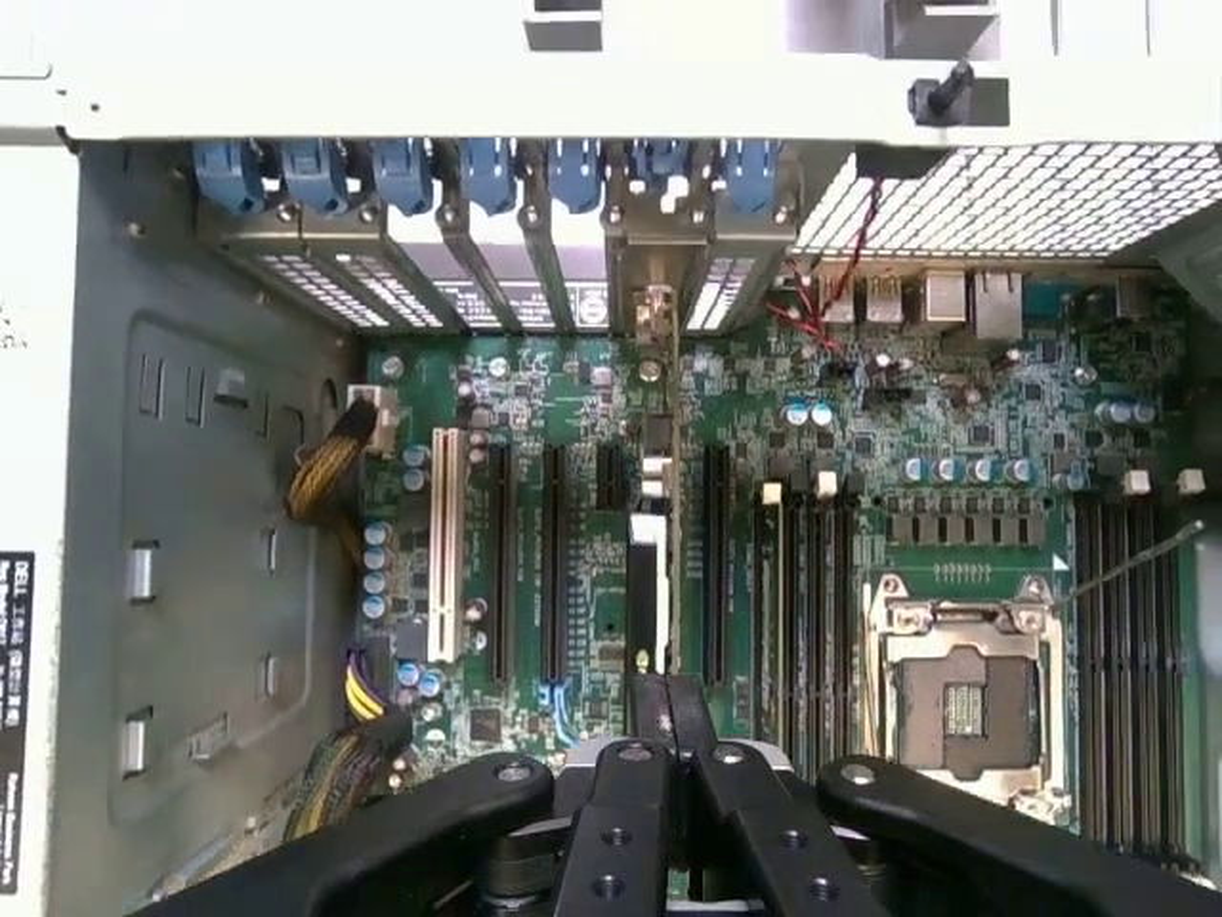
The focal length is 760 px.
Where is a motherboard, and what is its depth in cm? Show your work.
Pixel: (888, 491)
Endpoints: (364, 557), (1181, 569)
Span in the image = sqrt((1181 - 364)**2 + (569 - 557)**2) = 817 px
Real span ~ 30.9 cm
Distance = focal length * real span / span in the image = 760 * 30.9 / 817 = 28.7 cm
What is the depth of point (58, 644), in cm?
14.6
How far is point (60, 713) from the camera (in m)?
0.146
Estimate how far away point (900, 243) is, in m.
0.245
